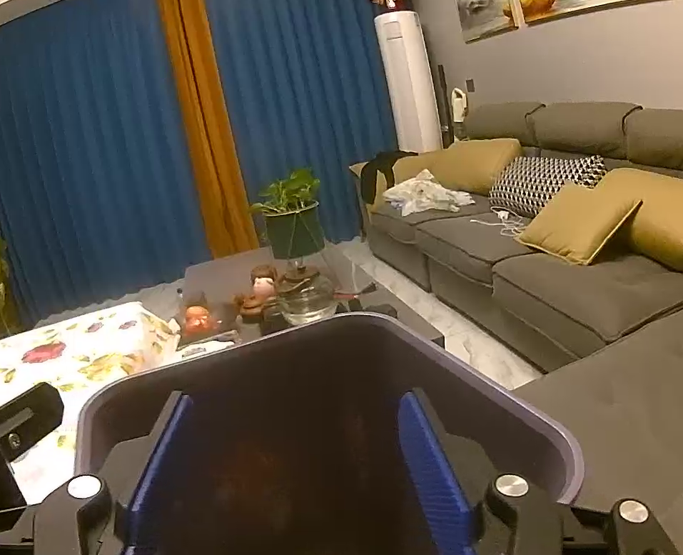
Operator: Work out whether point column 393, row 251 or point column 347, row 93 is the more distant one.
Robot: Point column 347, row 93
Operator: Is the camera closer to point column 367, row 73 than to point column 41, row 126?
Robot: No
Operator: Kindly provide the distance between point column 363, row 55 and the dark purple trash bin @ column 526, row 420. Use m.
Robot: 3.44 metres
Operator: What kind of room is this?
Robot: A living room.
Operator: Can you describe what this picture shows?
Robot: A gripper with blue pads is at a large dark bin in a living room, with a grey sectional sofa, cushions, a low table with a potted plant, and long curtains behind.
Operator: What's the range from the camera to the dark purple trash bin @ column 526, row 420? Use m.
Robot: 0.20 metres
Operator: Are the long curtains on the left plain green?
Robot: No, they're blue with an orange-brown strip.
